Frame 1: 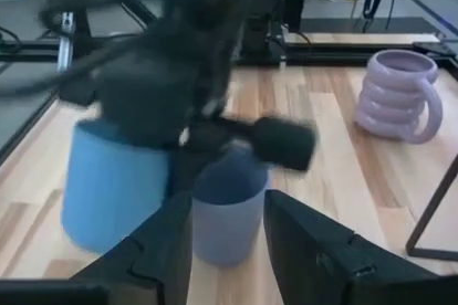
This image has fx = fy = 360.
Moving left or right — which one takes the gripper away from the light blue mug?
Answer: right
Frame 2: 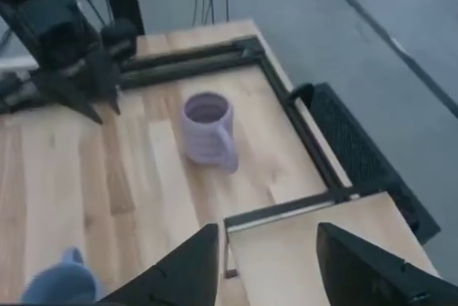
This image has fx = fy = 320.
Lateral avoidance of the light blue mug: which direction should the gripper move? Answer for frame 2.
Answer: right
